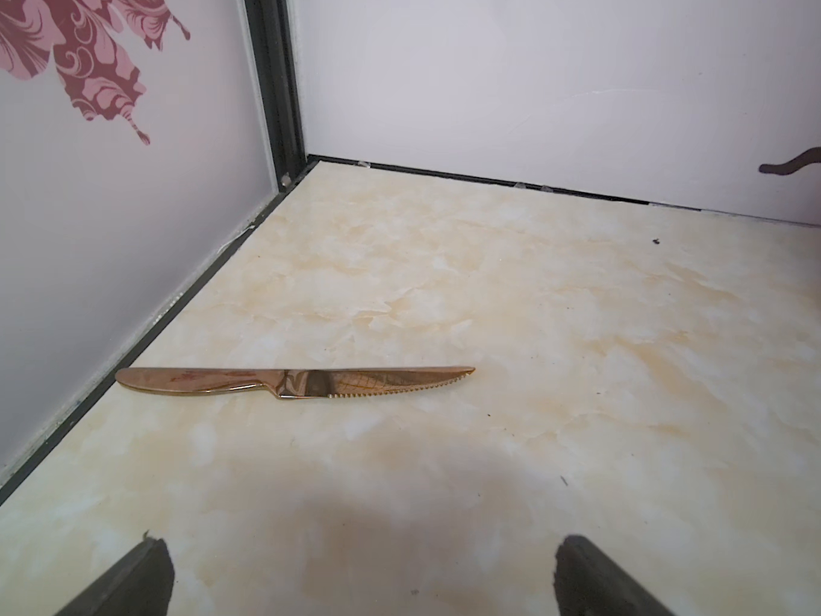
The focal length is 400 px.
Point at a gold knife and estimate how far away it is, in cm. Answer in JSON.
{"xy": [177, 381], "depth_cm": 24.6}
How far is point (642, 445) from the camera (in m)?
0.210
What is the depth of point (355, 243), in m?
0.342
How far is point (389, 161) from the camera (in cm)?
46.4
